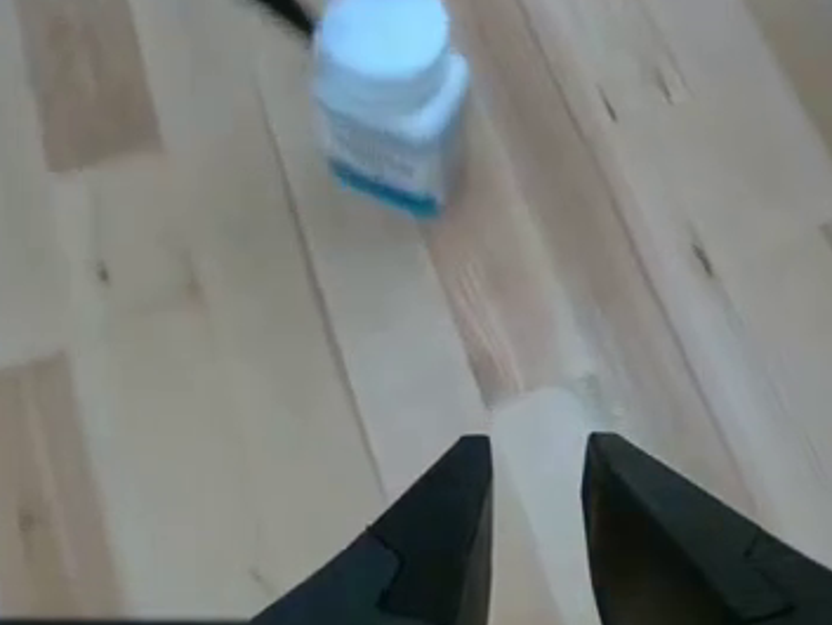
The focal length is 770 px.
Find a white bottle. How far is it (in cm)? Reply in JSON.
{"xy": [394, 74], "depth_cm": 23.2}
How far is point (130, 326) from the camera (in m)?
0.286
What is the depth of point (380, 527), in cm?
7.5
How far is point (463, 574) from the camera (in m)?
0.067
